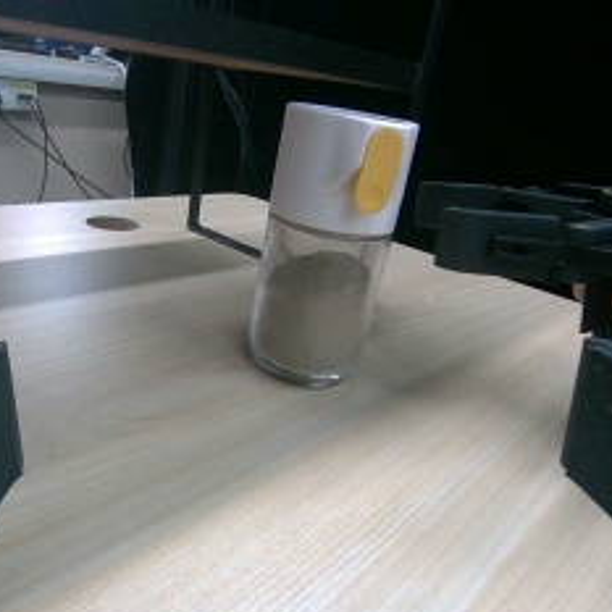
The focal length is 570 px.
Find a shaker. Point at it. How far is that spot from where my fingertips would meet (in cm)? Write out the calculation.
Where the fingertips would meet: pixel (292, 353), depth ≈ 11.4 cm
Shaker: pixel (329, 242), depth ≈ 28.6 cm
Forward = object depth − fingertip depth = 28.6 − 11.4 = 17.2 cm
Right of the fingertips ≈ 3.3 cm
Down from the fingertips ≈ -4.4 cm
Straight-line distance = √(forward² + right² + down²) = √(17.2² + 3.3² + (-4.4)²) = 18.1 cm
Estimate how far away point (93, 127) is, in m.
1.84
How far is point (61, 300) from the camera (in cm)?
38.0
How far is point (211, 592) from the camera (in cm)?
18.3
